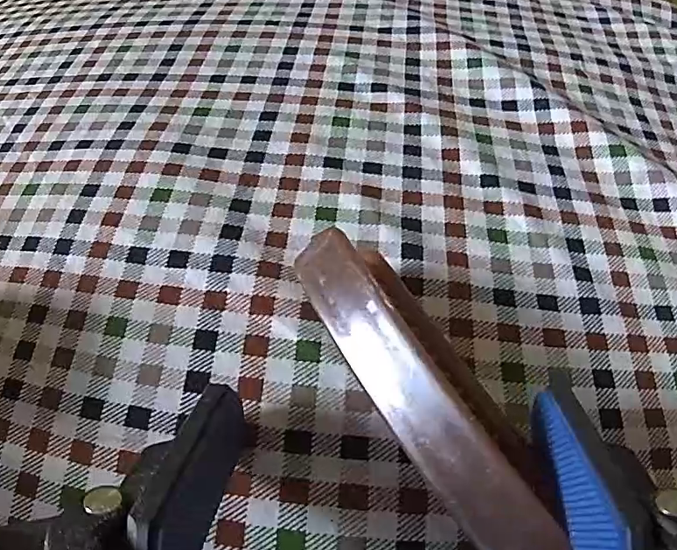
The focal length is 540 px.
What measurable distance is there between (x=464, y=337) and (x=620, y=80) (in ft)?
0.552

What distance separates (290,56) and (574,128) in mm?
125

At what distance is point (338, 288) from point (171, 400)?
5.1cm

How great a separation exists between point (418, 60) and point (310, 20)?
0.061 metres

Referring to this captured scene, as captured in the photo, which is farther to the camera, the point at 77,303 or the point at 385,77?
the point at 385,77

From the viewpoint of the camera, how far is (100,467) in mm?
117

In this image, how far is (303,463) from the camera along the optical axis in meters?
0.121

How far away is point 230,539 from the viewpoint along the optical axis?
109mm

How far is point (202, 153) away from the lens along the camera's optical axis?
7.24 inches

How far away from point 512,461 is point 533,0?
26.6 centimetres

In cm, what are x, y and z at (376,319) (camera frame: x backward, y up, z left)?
(-12.0, -1.0, -0.8)

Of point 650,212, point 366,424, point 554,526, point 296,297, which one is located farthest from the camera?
point 650,212

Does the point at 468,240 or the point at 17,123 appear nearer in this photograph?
the point at 468,240

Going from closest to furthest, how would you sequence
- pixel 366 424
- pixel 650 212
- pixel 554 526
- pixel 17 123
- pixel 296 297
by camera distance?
pixel 554 526, pixel 366 424, pixel 296 297, pixel 650 212, pixel 17 123

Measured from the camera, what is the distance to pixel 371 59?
0.222 meters

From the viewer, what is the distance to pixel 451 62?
22.1 cm

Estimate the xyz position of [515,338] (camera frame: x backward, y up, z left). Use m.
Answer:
(-0.142, -0.018, -0.048)

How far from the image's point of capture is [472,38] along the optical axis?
231 mm

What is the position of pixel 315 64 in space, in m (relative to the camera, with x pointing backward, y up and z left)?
(-0.220, 0.091, 0.011)

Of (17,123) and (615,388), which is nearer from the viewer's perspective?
(615,388)

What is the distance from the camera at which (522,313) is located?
0.147m

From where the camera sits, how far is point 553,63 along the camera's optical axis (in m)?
0.224

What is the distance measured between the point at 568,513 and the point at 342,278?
73 millimetres
